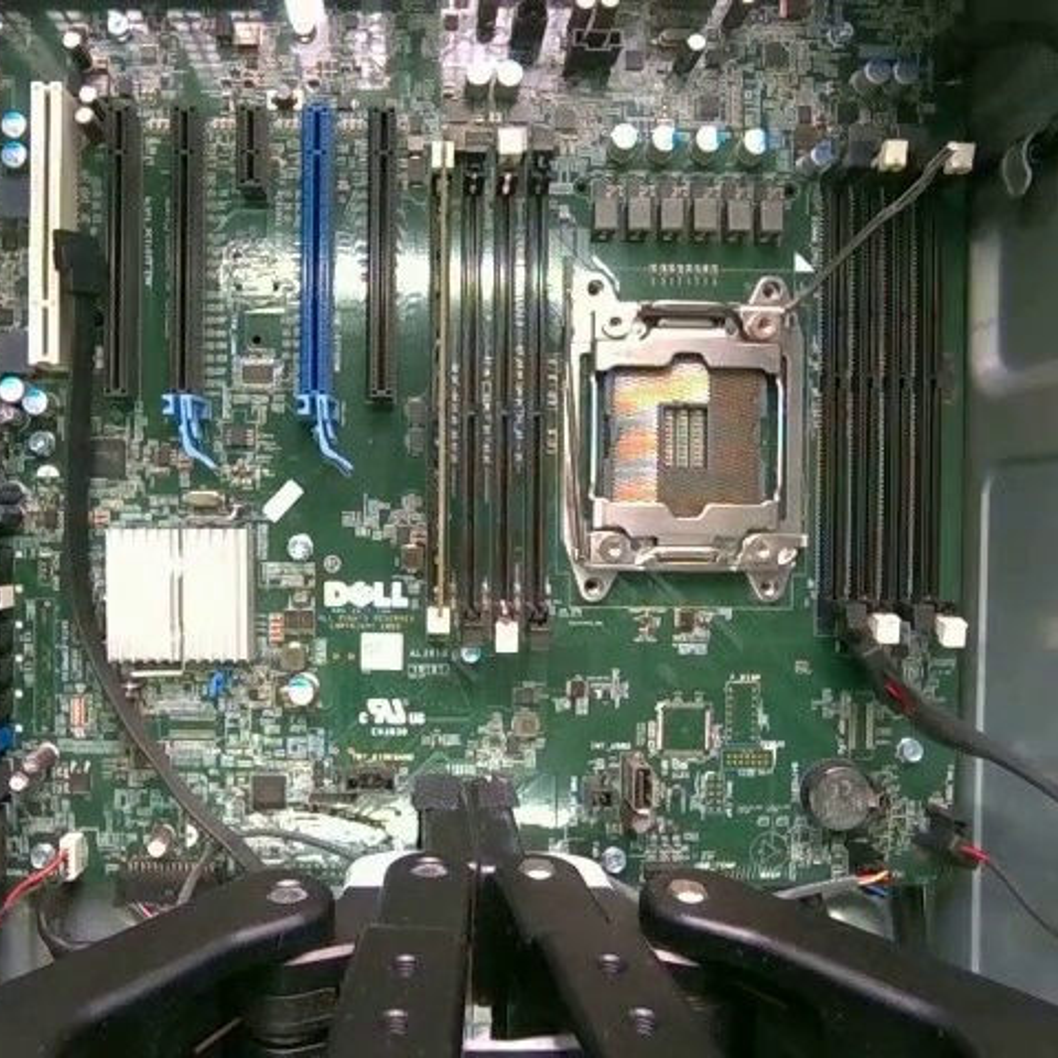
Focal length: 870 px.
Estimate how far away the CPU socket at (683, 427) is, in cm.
27.6
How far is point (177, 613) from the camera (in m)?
0.27
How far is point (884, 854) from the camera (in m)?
0.28
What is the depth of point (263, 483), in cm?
27.8
